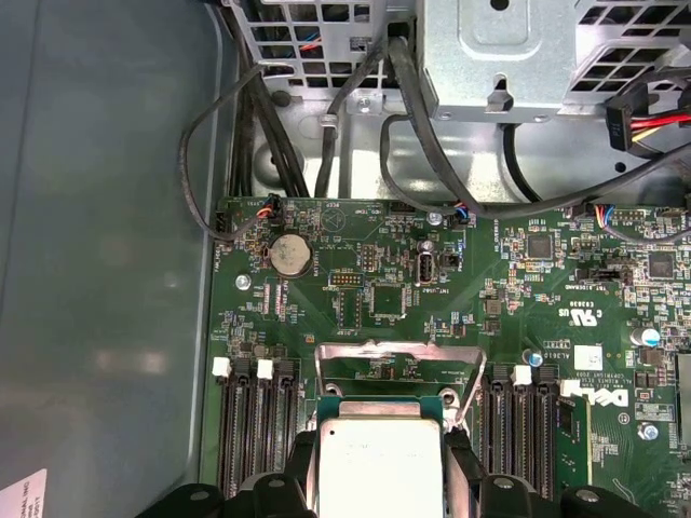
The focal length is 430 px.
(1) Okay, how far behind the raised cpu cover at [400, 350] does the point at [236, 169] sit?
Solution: 3.1 cm
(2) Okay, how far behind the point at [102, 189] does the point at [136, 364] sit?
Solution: 2.3 cm
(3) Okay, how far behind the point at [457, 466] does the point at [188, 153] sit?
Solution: 6.6 cm
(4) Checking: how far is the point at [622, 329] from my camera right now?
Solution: 20.3 cm
